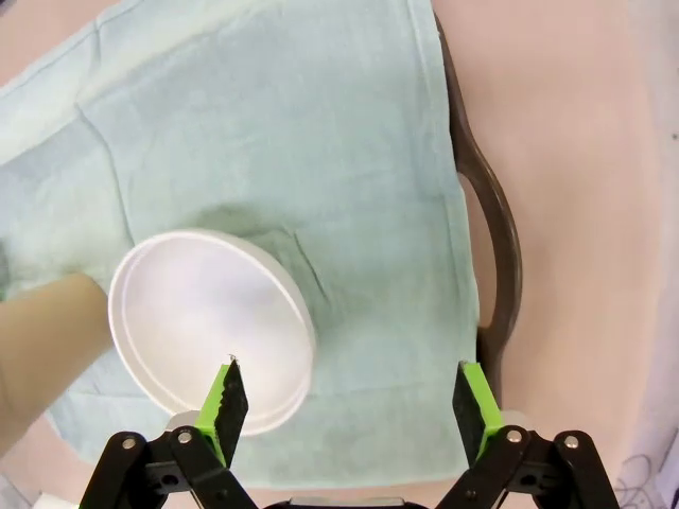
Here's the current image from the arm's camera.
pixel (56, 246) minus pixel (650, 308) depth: 3.9cm
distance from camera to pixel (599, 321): 20.3cm
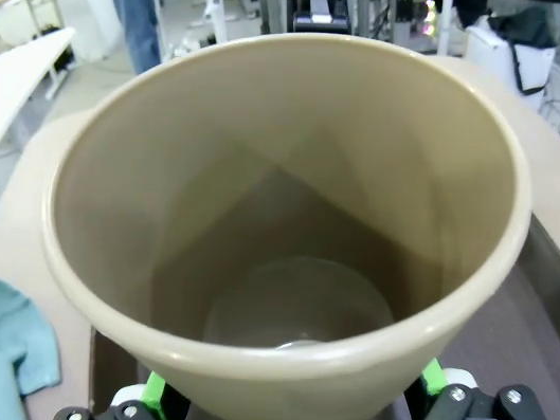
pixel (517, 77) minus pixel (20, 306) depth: 138.6cm
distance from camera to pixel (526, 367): 17.8cm
